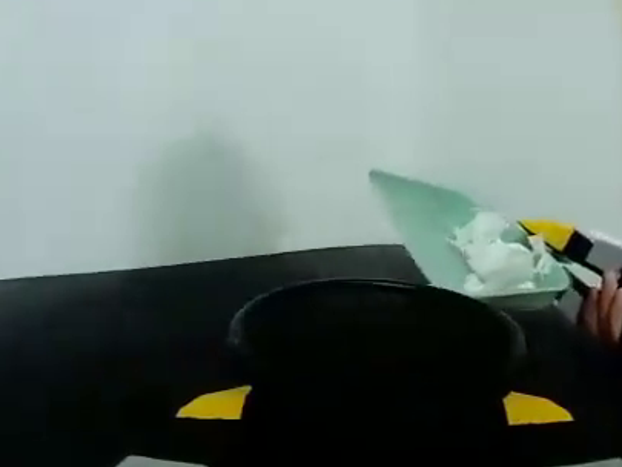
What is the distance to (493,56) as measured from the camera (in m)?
0.559

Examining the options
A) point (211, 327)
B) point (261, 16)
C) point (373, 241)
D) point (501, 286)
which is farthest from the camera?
point (373, 241)

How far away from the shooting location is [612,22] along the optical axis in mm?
315

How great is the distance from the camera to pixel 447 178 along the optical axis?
2.273 ft

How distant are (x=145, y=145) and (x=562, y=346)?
0.633 m

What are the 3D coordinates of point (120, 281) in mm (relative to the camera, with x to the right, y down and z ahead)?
(-286, 66, 418)

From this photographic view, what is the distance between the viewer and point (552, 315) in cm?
32.2

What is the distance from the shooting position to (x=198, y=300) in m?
0.373

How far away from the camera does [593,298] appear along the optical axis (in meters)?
0.179

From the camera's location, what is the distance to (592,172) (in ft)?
1.368

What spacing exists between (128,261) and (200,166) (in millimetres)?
203

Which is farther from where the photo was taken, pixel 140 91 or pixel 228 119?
pixel 228 119

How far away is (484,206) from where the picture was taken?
0.619m

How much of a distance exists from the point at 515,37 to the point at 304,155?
0.533 meters

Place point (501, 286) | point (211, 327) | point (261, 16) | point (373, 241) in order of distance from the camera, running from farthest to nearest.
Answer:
point (373, 241)
point (261, 16)
point (211, 327)
point (501, 286)

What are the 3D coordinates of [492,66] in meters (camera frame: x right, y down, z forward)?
(0.378, -0.378, 0.567)

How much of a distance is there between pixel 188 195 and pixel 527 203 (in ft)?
2.087

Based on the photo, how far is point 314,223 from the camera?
2.250 feet

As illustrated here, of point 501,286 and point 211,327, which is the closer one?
point 501,286

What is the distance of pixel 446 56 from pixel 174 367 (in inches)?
31.99

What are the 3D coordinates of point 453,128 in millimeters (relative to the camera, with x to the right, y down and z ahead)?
(319, -247, 669)

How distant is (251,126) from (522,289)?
51.8 cm

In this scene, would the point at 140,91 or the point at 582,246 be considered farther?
the point at 140,91
